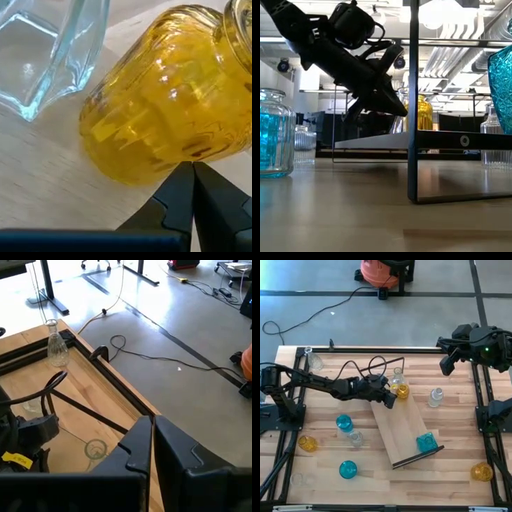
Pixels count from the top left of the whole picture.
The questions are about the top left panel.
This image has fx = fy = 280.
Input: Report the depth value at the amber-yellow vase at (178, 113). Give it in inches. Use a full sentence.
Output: The amber-yellow vase at (178, 113) sits 4.2in from the camera.
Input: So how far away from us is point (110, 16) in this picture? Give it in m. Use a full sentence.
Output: Looking through the camera, point (110, 16) is about 0.258m away.
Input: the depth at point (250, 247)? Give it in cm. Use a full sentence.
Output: Relative to the camera, point (250, 247) sits at a depth of 4.9cm.
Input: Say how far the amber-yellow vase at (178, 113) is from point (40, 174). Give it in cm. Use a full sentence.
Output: The distance from the amber-yellow vase at (178, 113) to point (40, 174) is 7.0cm.
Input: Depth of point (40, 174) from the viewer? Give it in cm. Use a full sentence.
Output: The distance from the camera to point (40, 174) is 13.6cm.
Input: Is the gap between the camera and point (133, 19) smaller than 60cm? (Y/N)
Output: Y
